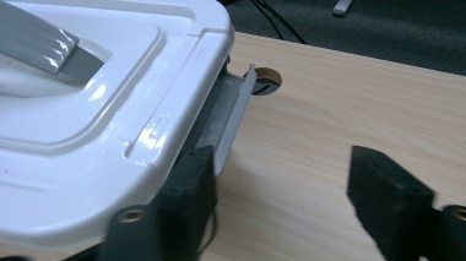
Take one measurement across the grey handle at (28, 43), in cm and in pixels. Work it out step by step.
True span ≈ 2.3 cm
Endpoints: (21, 60), (40, 19)
Span in the image = √((40 − 21)² + (60 − 19)²) = 45 px
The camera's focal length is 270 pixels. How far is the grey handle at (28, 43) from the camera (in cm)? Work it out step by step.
Distance from the camera = focal length × true span / span in the image = 270 × 2.3 / 45 = 13.8 cm
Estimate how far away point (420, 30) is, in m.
1.352
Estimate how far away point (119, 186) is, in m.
0.099
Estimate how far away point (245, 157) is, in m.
0.262
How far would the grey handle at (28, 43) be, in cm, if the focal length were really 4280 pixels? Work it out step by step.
Distance from the camera = focal length × true span / span in the image = 4280 × 2.3 / 45 = 218.8 cm
